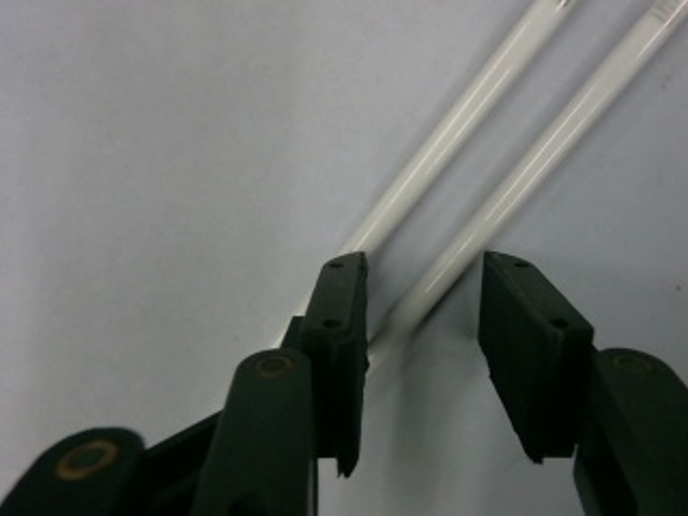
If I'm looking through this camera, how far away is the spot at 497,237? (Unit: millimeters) 108 millimeters
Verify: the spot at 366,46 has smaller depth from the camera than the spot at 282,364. nope
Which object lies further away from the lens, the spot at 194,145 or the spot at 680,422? the spot at 194,145
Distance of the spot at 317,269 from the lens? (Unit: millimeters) 116 millimeters
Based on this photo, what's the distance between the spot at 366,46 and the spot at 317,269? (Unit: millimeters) 54 millimeters
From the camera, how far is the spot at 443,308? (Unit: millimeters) 112 millimeters
